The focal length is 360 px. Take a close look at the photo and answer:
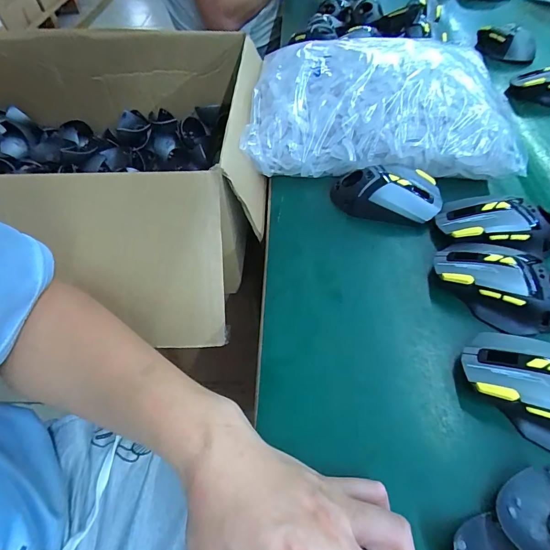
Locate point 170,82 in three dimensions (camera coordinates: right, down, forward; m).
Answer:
(-0.181, -0.335, 0.630)

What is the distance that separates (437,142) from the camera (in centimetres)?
40.4

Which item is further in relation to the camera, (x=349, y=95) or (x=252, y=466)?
(x=349, y=95)

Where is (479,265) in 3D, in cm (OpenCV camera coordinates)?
(18.5, -0.8, 32.8)

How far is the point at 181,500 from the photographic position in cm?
34.0

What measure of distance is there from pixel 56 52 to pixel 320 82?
1.535ft

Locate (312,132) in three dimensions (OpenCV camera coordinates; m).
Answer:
(0.045, -0.171, 0.434)

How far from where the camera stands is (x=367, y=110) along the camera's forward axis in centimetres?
41.4

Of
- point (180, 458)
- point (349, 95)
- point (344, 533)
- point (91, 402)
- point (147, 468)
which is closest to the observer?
point (344, 533)

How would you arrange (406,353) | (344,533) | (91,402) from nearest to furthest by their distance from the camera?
(344,533) < (91,402) < (406,353)

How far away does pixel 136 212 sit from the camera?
1.211ft

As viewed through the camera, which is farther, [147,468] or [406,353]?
[147,468]

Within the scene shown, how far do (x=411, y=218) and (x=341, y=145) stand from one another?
4.73 inches

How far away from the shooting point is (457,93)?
1.353 ft

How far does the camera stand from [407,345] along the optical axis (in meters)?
0.320

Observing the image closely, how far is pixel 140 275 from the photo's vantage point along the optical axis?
38.5 centimetres

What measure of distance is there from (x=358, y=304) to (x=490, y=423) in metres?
0.140

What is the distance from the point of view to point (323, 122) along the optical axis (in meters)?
0.431

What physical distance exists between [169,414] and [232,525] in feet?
0.256

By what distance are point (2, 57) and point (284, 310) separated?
68.9 centimetres

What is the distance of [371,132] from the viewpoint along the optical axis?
1.363 ft

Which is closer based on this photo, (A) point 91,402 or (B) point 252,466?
(B) point 252,466

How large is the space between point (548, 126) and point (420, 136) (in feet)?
0.883
